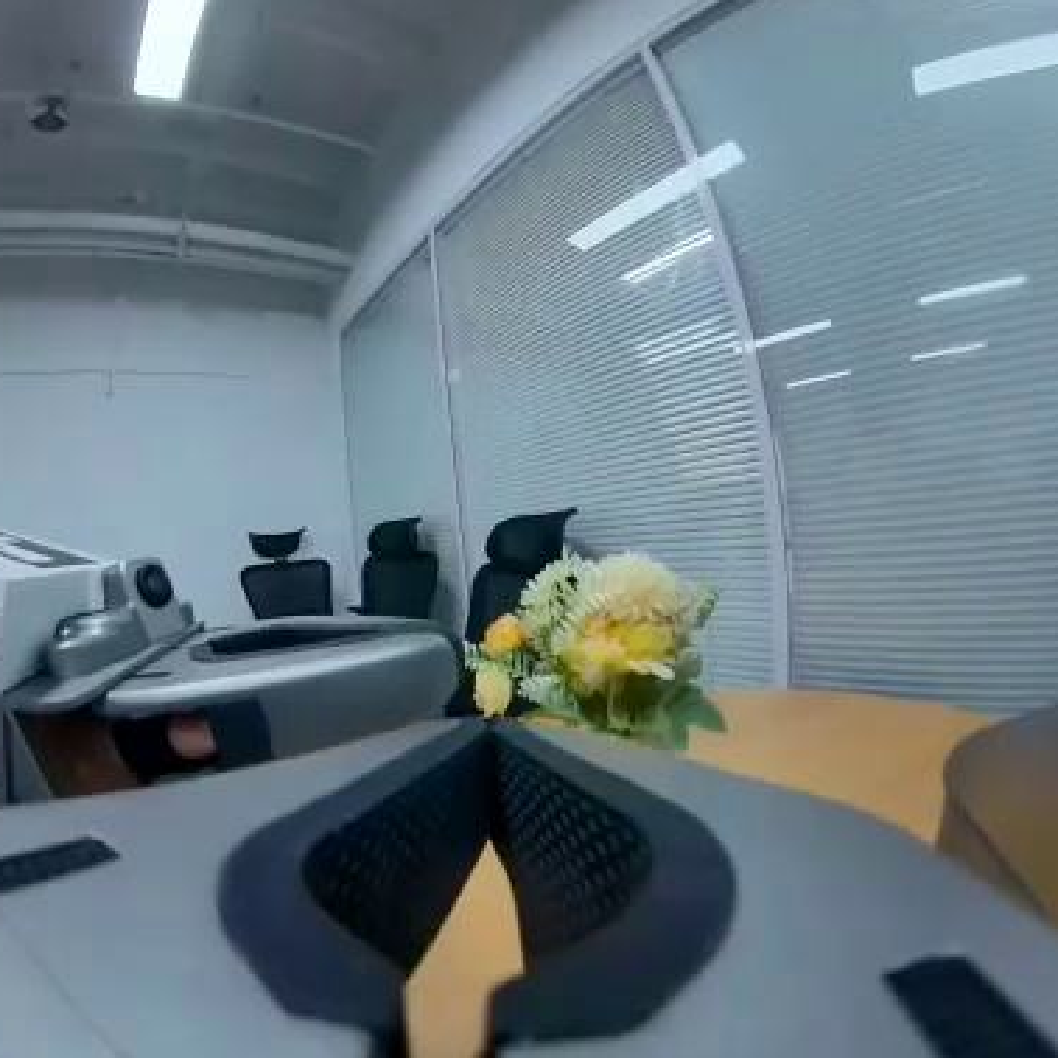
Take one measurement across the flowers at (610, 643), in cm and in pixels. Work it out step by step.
Physical span ≈ 14.4 cm
Edges: (494, 623), (701, 660)
Apparent span = √((701 - 494)² + (660 - 623)²) = 210 px
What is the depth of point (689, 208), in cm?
81.1
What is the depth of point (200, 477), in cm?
203.8
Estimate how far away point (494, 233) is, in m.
1.322
